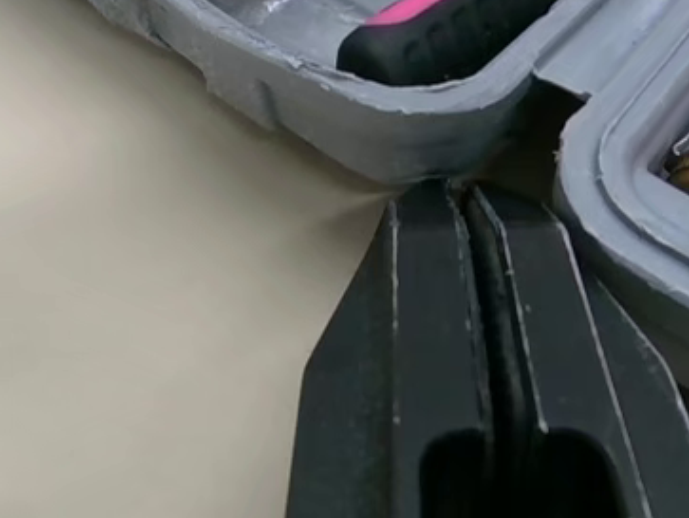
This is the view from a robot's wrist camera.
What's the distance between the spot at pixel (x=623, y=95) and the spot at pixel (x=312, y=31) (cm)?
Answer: 5.3
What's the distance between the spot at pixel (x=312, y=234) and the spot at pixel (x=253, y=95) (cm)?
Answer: 2.1
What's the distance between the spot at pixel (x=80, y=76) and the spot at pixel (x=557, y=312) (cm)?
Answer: 8.9
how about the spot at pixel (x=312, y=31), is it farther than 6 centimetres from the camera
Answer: Yes.
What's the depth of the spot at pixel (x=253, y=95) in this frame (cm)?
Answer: 10.2
